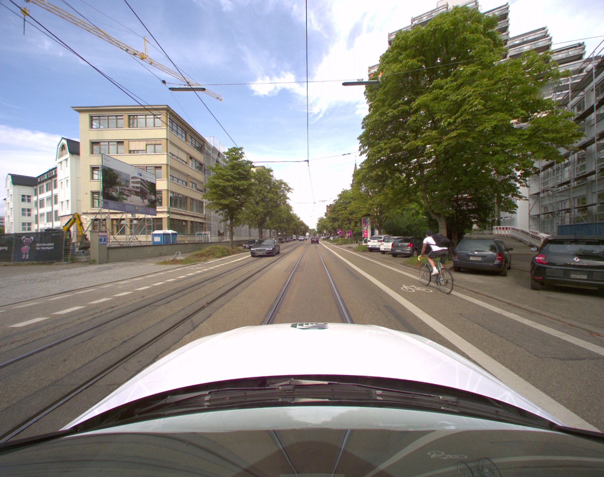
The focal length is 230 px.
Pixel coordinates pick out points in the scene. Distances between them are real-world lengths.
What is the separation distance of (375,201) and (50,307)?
907 inches

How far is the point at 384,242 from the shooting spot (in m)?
18.9

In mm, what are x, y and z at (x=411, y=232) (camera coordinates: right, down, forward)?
(12713, -576, 27389)

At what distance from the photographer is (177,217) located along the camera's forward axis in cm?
3668

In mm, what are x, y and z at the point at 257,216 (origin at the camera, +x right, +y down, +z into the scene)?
(-7400, -3002, 33990)

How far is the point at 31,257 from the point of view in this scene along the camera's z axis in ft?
45.0

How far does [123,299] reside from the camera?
585cm

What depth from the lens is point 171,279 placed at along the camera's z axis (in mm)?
8776

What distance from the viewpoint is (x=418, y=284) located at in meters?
7.25

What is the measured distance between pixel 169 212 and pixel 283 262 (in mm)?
29241

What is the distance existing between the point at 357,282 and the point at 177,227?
37490 millimetres

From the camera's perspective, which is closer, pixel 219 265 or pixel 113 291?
pixel 113 291

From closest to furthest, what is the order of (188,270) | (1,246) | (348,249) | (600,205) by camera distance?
(188,270) < (1,246) < (600,205) < (348,249)

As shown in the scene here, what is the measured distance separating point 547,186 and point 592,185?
7.57 meters

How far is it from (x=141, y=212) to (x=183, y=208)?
90.8 ft

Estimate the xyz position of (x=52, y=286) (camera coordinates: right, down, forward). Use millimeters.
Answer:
(-8974, 1733, 7999)

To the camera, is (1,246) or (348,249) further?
(348,249)

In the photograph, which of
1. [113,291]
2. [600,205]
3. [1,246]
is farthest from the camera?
[600,205]

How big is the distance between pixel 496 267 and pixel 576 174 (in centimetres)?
1733

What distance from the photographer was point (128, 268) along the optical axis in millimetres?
12291

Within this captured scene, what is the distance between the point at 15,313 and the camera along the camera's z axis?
4901mm

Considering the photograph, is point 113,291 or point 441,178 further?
point 441,178

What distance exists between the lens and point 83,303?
17.8 feet
